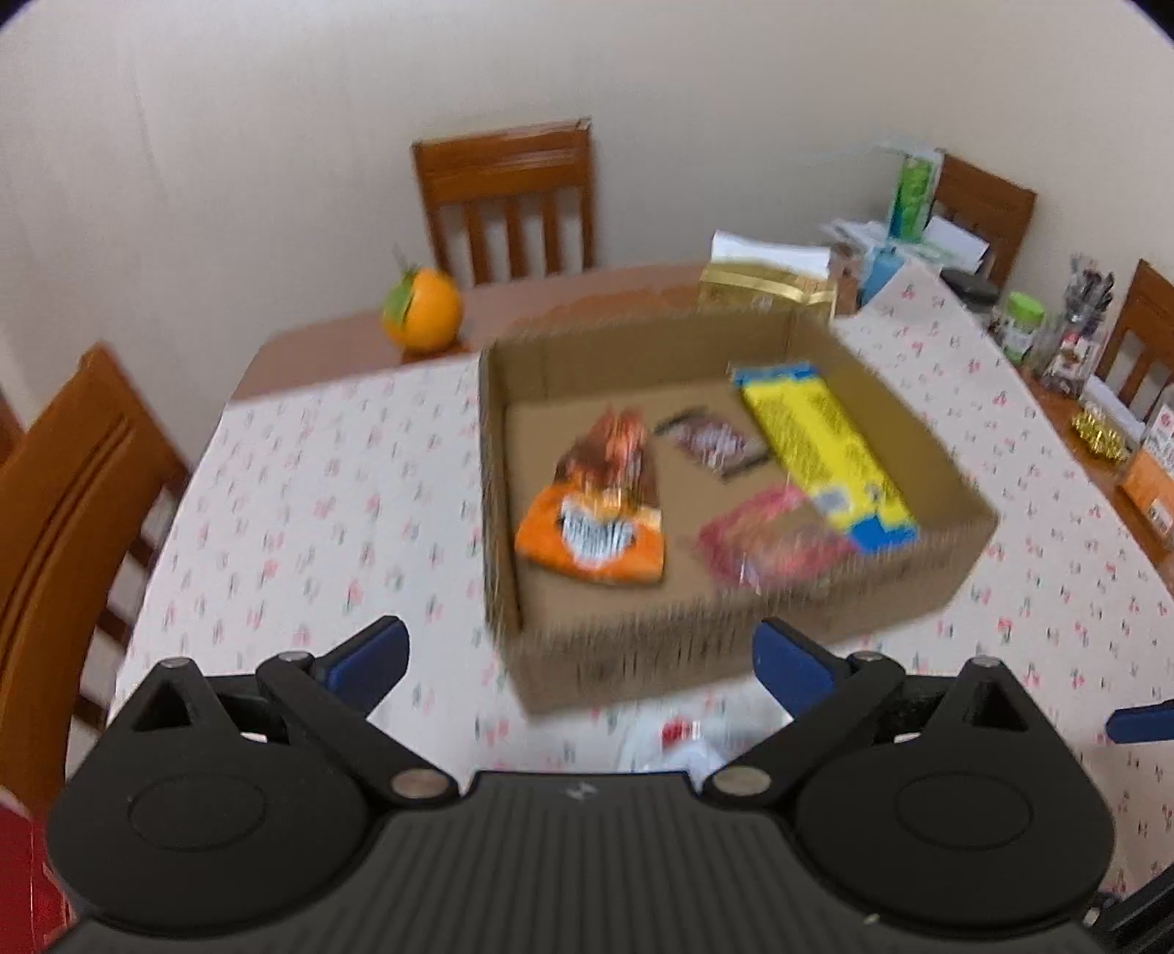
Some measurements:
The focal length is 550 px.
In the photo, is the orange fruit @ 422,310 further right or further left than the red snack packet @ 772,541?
left
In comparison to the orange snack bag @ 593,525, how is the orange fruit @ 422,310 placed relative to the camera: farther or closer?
farther
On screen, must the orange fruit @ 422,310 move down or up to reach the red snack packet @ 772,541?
down
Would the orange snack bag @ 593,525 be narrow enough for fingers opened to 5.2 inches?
yes
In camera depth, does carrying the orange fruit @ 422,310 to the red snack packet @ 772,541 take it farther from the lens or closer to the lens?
closer
